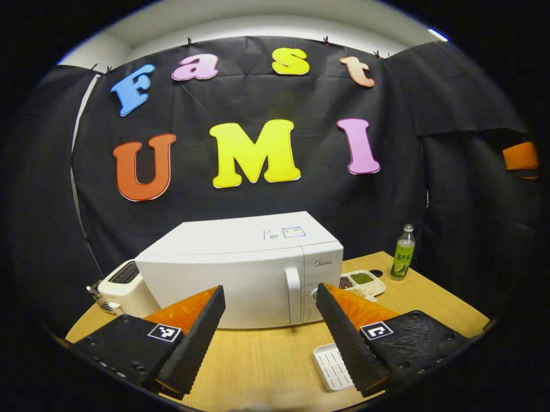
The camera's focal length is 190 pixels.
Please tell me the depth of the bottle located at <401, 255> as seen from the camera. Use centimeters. approximately 42.9 cm
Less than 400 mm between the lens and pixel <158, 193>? no
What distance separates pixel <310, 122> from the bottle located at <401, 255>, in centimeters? approximately 66.1 cm
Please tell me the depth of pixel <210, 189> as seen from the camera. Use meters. approximately 0.667 m
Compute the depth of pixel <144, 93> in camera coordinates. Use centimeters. approximately 53.1 cm
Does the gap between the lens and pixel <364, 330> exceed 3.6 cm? yes
